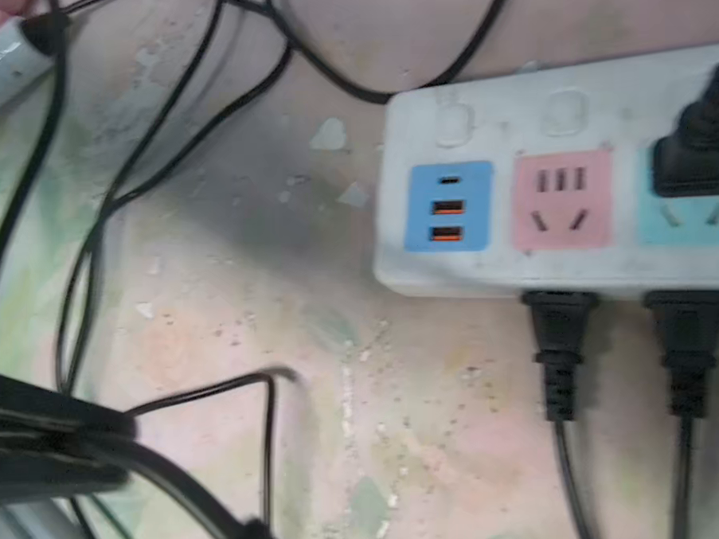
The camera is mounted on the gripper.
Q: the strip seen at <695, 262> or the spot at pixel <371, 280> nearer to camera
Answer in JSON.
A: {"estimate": "strip seen at <695, 262>"}
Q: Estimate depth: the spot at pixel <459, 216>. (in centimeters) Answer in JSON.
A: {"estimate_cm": 21.0}
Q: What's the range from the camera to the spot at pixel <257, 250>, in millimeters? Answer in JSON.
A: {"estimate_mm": 286}
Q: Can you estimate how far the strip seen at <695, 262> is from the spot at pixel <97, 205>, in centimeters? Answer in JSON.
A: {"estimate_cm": 32.9}
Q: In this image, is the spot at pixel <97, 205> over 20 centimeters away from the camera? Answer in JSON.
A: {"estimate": true}
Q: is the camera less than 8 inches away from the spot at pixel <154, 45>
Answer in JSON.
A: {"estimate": false}
